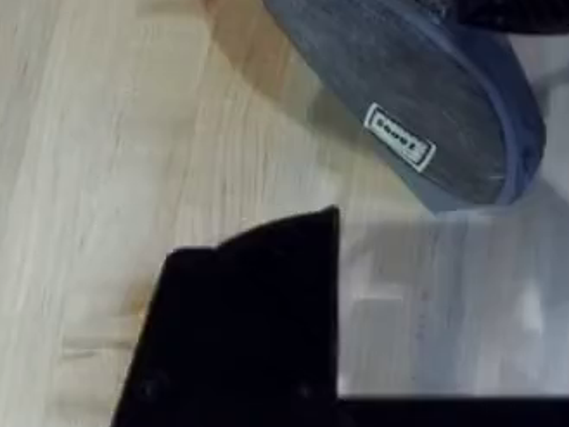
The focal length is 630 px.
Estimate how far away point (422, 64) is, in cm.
26.5
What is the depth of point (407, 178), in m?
0.322
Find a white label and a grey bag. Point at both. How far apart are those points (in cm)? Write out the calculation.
White label: pixel (412, 149), depth ~ 30.0 cm
Grey bag: pixel (424, 75), depth ~ 26.7 cm
Difference in the image plane ~ 3.0 cm
Depth difference = 30.0 - 26.7 = 3.3 cm
Distance = sqrt(difference in the image plane**2 + depth difference**2) = sqrt(3.0**2 + 3.3**2) = 4.5 cm
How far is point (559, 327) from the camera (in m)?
0.320
